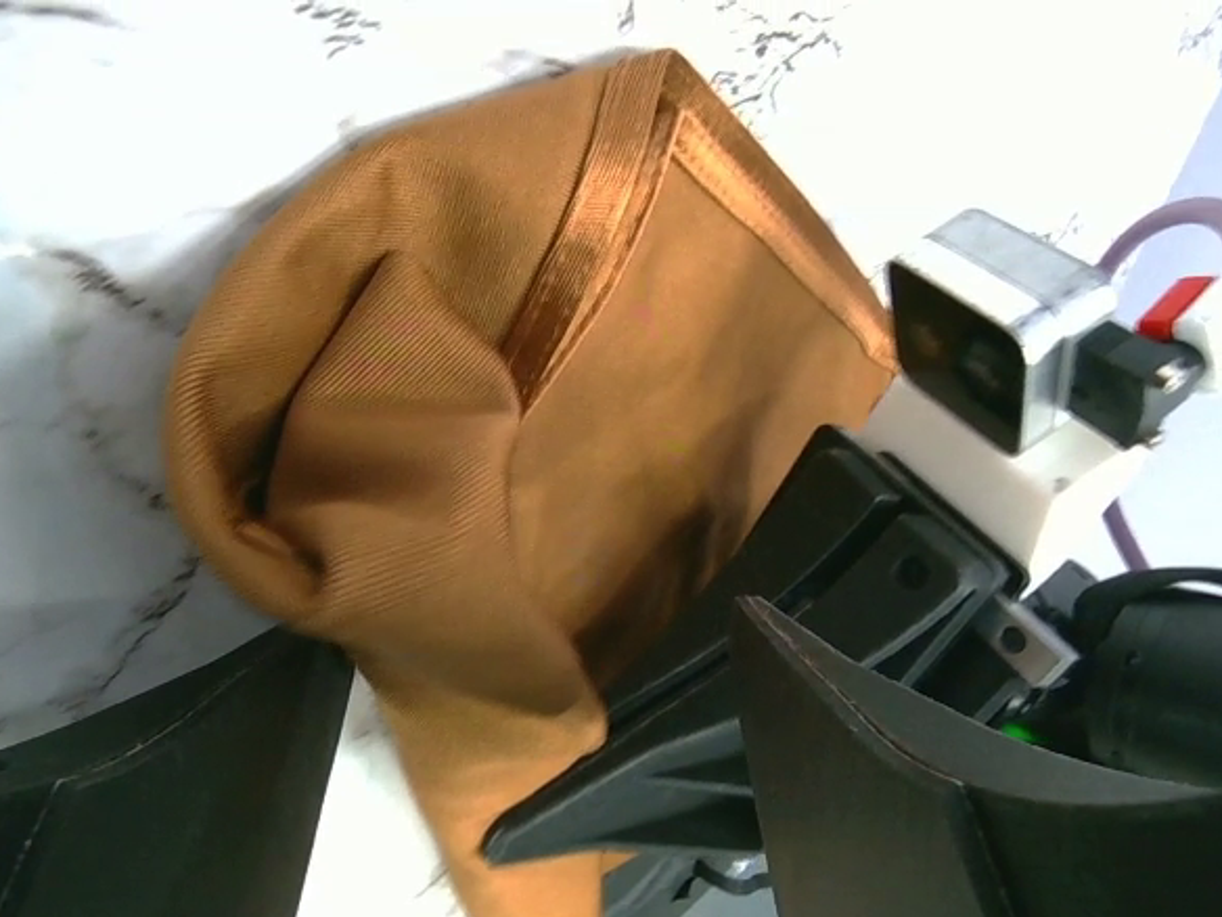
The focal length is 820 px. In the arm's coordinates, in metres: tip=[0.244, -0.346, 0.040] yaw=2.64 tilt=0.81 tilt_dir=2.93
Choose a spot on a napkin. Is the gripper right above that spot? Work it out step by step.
Napkin: at (528, 482)
Spot straight below the gripper: (537, 615)
Gap right in the image ≈ 0.018 m
Gap up in the image ≈ 0.009 m
Image right, in the arm's axes = (cos(yaw), sin(yaw)) = (cos(2.64), sin(2.64)) = (-0.877, 0.481)
Image up, in the arm's axes = (-sin(yaw), cos(yaw)) = (-0.481, -0.877)
Move = gap right × image right + gap up × image up = 0.018 × (-0.877, 0.481) + 0.009 × (-0.481, -0.877) = (-0.020, 0.001) m
New position = tip + move = (0.244, -0.346) + (-0.020, 0.001) = (0.224, -0.345) m
Distance to move = √((-0.020)² + 0.001²) = 0.02002 m
Lined up (within 0.02 m)? 0.02002 ≥ 0.02, so no
